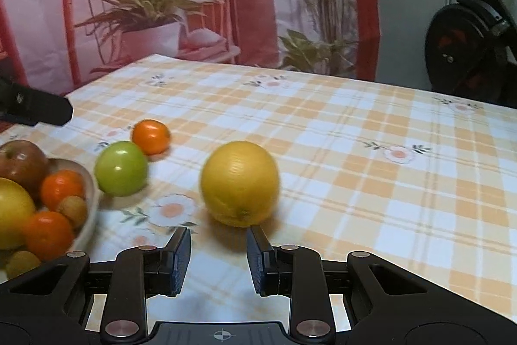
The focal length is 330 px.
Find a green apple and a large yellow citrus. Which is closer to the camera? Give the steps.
Green apple: pixel (120, 166), depth: about 25.5 cm
Large yellow citrus: pixel (240, 183), depth: about 19.9 cm
Depths: 19.9 < 25.5
Closer to the camera: large yellow citrus
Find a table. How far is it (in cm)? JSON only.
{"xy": [429, 183], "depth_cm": 22.7}
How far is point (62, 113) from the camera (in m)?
0.18
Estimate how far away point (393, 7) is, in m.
1.19
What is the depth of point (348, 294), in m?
0.08
